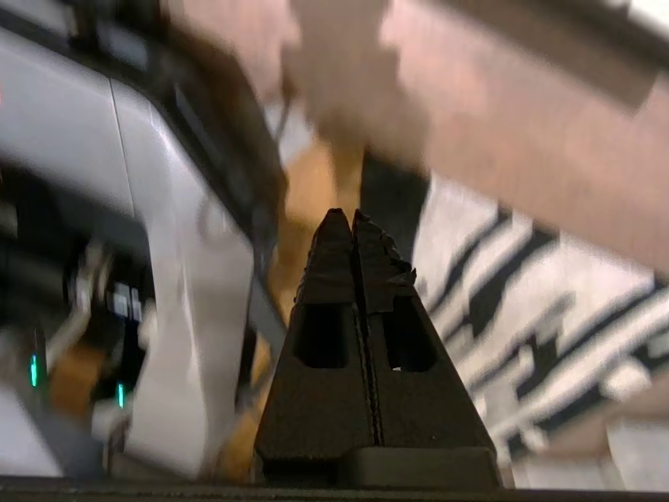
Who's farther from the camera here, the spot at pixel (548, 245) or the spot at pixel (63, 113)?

the spot at pixel (548, 245)

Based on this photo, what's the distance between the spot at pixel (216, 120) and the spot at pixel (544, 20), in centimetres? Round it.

35 centimeters

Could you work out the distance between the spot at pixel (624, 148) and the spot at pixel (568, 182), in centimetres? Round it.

7 centimeters

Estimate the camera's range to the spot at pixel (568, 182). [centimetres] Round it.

56 centimeters

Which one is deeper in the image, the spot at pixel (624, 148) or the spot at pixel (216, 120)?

the spot at pixel (624, 148)

